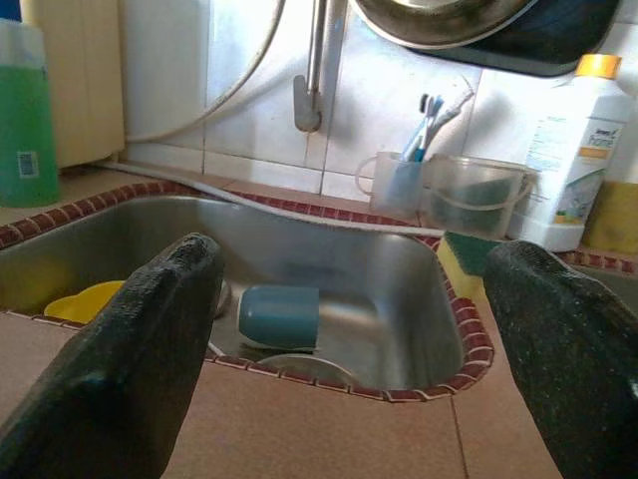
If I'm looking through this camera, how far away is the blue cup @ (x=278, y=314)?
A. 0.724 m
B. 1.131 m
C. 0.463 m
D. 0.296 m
C.
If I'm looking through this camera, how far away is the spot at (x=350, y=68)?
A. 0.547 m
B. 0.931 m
A.
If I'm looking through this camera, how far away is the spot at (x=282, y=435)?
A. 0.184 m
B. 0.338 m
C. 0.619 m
A.
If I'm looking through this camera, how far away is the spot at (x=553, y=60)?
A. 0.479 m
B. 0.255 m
A.
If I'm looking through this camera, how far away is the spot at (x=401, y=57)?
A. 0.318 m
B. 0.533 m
B.
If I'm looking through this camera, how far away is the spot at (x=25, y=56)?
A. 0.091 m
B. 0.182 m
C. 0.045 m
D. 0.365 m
D.
